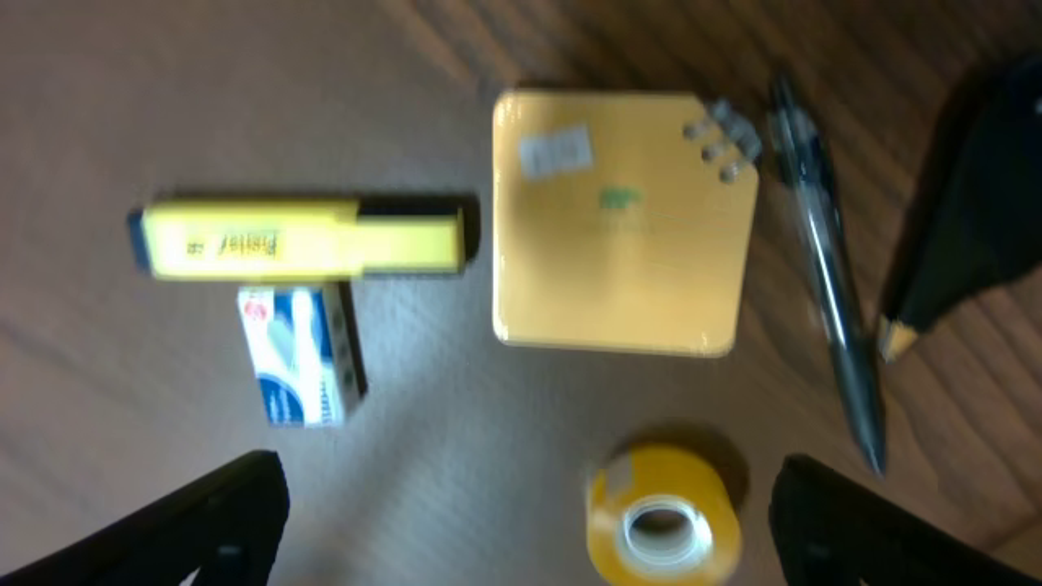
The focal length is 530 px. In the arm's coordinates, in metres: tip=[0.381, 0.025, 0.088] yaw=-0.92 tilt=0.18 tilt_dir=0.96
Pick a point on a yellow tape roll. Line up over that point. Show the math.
Yellow tape roll: pixel (663, 536)
Going straight down, the gripper lands at: (536, 320)
Offset right in the image ≈ 0.050 m
Offset up in the image ≈ -0.088 m
Image right, in the arm's axes = (cos(yaw), sin(yaw)) = (cos(-0.92), sin(-0.92)) = (0.606, -0.796)
Image up, in the arm's axes = (-sin(yaw), cos(yaw)) = (0.796, 0.606)
Move = offset right * image right + offset up * image up = 0.050 * (0.606, -0.796) + (-0.088) * (0.796, 0.606) = (-0.040, -0.093) m
Target = tip + move = (0.381, 0.025) + (-0.040, -0.093) = (0.341, -0.068) m
Length of the move = sqrt((-0.040)^2 + (-0.093)^2) = 0.101 m
Already lined up (within 0.02 m)? 0.101 >= 0.02, so no
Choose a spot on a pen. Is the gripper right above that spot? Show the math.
Pen: pixel (805, 168)
Going straight down, the gripper lands at: (536, 320)
Offset right in the image ≈ 0.080 m
Offset up in the image ≈ 0.051 m
Image right, in the arm's axes = (cos(yaw), sin(yaw)) = (cos(-0.92), sin(-0.92)) = (0.606, -0.796)
Image up, in the arm's axes = (-sin(yaw), cos(yaw)) = (0.796, 0.606)
Move = offset right * image right + offset up * image up = 0.080 * (0.606, -0.796) + 0.051 * (0.796, 0.606) = (0.089, -0.033) m
Target = tip + move = (0.381, 0.025) + (0.089, -0.033) = (0.470, -0.008) m
Length of the move = sqrt(0.089^2 + (-0.033)^2) = 0.095 m
Lined up (within 0.02 m)? 0.095 >= 0.02, so no
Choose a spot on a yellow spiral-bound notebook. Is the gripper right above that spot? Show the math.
Yellow spiral-bound notebook: pixel (624, 173)
Going straight down, the gripper lands at: (536, 320)
Offset right in the image ≈ 0.026 m
Offset up in the image ≈ 0.049 m
Image right, in the arm's axes = (cos(yaw), sin(yaw)) = (cos(-0.92), sin(-0.92)) = (0.606, -0.796)
Image up, in the arm's axes = (-sin(yaw), cos(yaw)) = (0.796, 0.606)
Move = offset right * image right + offset up * image up = 0.026 * (0.606, -0.796) + 0.049 * (0.796, 0.606) = (0.055, 0.009) m
Target = tip + move = (0.381, 0.025) + (0.055, 0.009) = (0.436, 0.034) m
Length of the move = sqrt(0.055^2 + 0.009^2) = 0.056 m
Lined up (within 0.02 m)? 0.056 >= 0.02, so no
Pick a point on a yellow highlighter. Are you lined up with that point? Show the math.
Yellow highlighter: pixel (298, 241)
Going straight down, the gripper lands at: (536, 320)
Offset right in the image ≈ -0.078 m
Offset up in the image ≈ 0.026 m
Image right, in the arm's axes = (cos(yaw), sin(yaw)) = (cos(-0.92), sin(-0.92)) = (0.606, -0.796)
Image up, in the arm's axes = (-sin(yaw), cos(yaw)) = (0.796, 0.606)
Move = offset right * image right + offset up * image up = -0.078 * (0.606, -0.796) + 0.026 * (0.796, 0.606) = (-0.027, 0.078) m
Target = tip + move = (0.381, 0.025) + (-0.027, 0.078) = (0.354, 0.103) m
Length of the move = sqrt((-0.027)^2 + 0.078^2) = 0.083 m
Lined up (within 0.02 m)? 0.083 >= 0.02, so no
